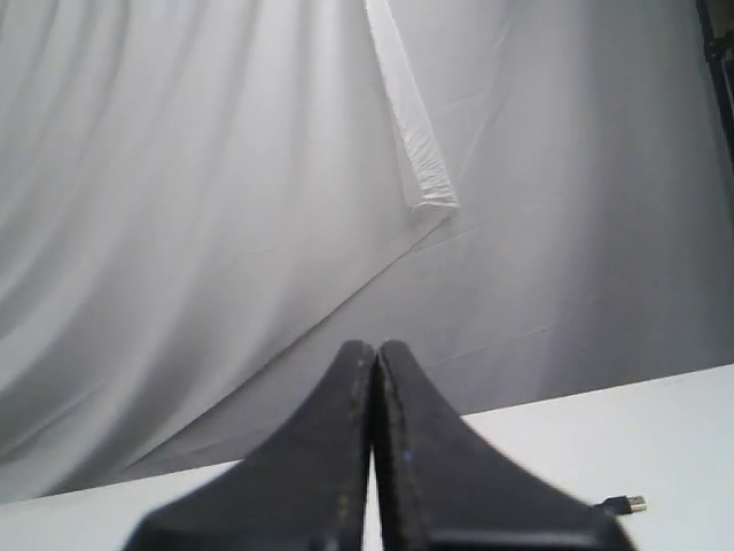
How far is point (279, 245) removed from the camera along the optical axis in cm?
117.3

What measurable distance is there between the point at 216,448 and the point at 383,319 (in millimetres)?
507

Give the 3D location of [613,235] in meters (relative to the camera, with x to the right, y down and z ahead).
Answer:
(0.478, -0.034, 1.101)

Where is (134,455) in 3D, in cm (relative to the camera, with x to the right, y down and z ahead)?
(-54.5, 47.6, 134.4)

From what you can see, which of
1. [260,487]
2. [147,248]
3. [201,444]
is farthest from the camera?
[201,444]

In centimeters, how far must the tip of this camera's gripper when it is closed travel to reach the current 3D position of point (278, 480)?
5.7

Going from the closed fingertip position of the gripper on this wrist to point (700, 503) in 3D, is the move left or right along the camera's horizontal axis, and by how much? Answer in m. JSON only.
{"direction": "right", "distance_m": 0.282}

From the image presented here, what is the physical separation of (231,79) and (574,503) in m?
1.141

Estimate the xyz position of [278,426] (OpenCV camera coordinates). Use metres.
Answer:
(-0.200, 0.394, 1.290)

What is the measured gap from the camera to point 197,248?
1.189 metres

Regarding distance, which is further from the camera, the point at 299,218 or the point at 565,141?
the point at 299,218

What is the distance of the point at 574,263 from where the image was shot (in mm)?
1123

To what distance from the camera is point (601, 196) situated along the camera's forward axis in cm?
108.6

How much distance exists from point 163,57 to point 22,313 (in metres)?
0.650

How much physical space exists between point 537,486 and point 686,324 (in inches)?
47.77

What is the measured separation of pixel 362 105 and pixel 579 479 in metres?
0.763

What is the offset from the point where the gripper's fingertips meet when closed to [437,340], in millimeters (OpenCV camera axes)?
(151, 152, 1088)

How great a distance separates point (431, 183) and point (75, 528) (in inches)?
31.38

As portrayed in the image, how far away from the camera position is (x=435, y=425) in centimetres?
8.1

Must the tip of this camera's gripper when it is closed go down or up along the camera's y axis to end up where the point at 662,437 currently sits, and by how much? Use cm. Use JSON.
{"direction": "down", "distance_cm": 15.5}

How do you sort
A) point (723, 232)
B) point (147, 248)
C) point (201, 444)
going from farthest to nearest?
point (201, 444)
point (147, 248)
point (723, 232)

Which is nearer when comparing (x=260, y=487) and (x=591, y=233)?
(x=260, y=487)

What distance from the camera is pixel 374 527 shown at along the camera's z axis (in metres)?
0.576

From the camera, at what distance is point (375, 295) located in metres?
1.193

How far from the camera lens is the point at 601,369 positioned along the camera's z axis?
1.158 metres

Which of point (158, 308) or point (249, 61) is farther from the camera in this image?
point (158, 308)

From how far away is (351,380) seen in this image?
96mm
